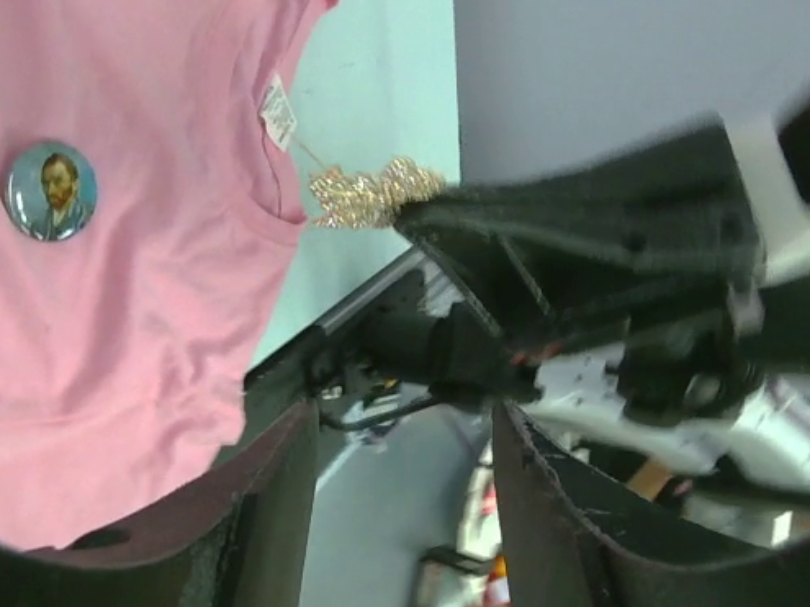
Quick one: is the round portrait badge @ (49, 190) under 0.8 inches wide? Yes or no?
No
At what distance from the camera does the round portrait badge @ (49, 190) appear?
About 11 inches
